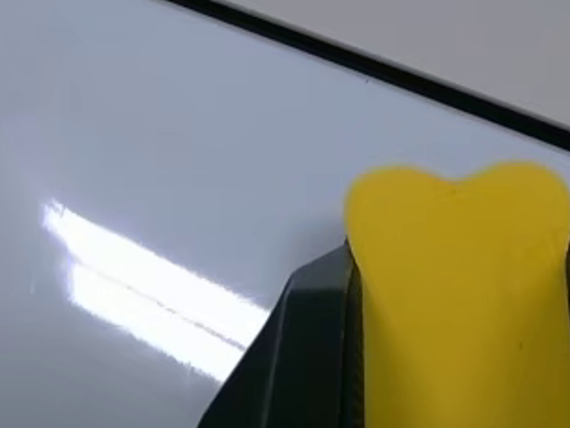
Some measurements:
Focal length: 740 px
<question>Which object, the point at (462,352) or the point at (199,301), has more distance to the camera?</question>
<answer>The point at (199,301)</answer>
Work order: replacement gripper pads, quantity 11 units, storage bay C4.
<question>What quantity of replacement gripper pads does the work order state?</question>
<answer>The work order states a quantity of 11 units.</answer>
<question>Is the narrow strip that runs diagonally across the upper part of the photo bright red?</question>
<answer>No, it is black.</answer>
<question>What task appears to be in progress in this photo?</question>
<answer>The task is not clear from this photo, which shows only a yellow piece and a black part close to a smooth, shiny surface.</answer>
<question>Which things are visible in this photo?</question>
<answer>The photo shows a glossy pale surface with a bright reflection, a dark strip, a yellow piece with a rounded, notched top, and a black angular part beside it.</answer>
